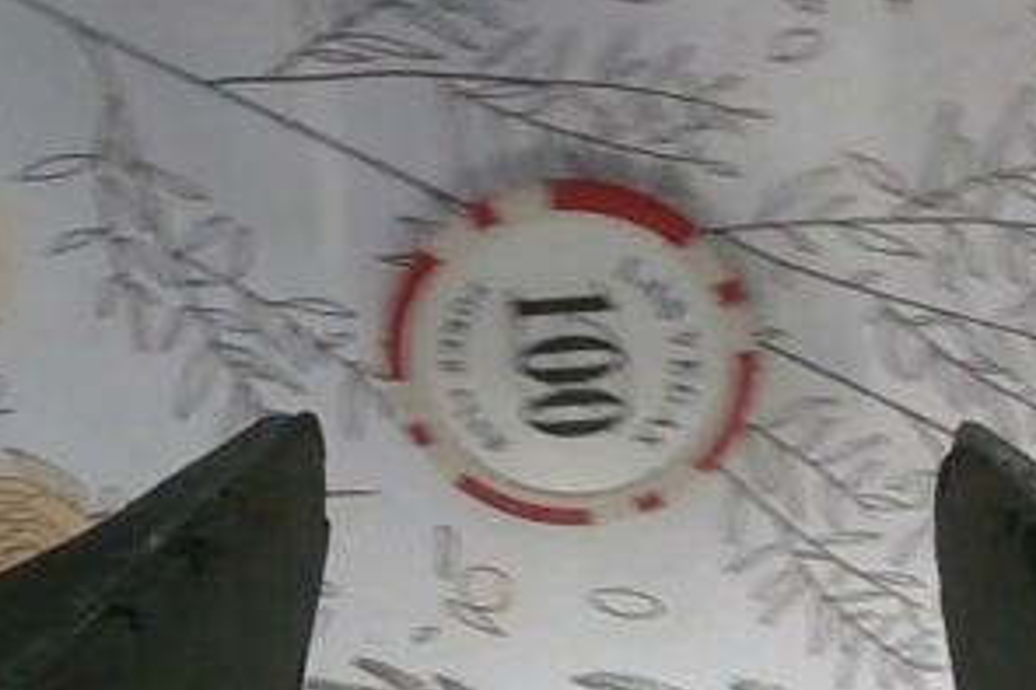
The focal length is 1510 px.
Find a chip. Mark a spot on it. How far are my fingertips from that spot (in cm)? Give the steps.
Where the fingertips would meet: at (618, 451), depth ≈ 14.9 cm
Chip: at (565, 316), depth ≈ 16.3 cm
Ahead = object depth − fingertip depth = 16.3 − 14.9 = 1.4 cm
Right of the fingertips ≈ -0.6 cm
Down from the fingertips ≈ -1.3 cm
Total distance = √(ahead² + right² + down²) = √(1.4² + (-0.6)² + (-1.3)²) = 2.0 cm
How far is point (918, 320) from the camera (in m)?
0.162
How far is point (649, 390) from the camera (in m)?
0.166
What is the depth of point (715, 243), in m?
0.159
